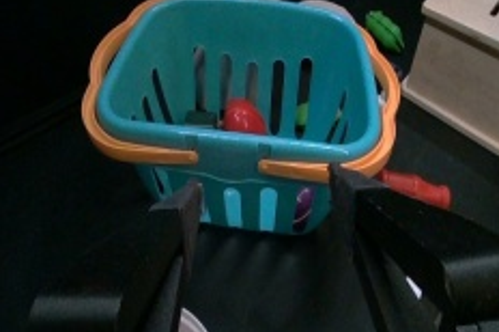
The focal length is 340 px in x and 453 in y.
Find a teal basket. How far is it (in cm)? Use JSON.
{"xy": [183, 54], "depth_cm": 40.1}
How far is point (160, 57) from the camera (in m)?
0.375
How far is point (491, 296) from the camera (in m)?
0.072
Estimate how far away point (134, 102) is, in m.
0.329
